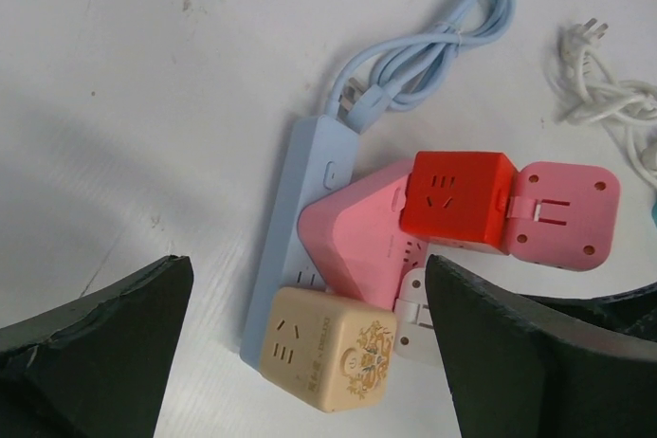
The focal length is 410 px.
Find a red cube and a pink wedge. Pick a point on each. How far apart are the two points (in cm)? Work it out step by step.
Red cube: pixel (457, 196), depth: about 26.4 cm
Pink wedge: pixel (358, 240), depth: about 26.0 cm
Difference in the image plane: about 7.1 cm
Depth difference = 26.4 - 26.0 = 0.4 cm
Distance = sqrt(difference in the image plane^2 + depth difference^2) = sqrt(7.1^2 + 0.4^2) = 7.1 cm
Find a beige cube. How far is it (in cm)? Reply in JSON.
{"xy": [328, 348], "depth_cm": 21.7}
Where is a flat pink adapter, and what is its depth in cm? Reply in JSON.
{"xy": [562, 215], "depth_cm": 24.8}
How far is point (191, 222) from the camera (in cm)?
27.8
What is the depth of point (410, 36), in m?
0.33
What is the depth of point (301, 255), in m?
0.27
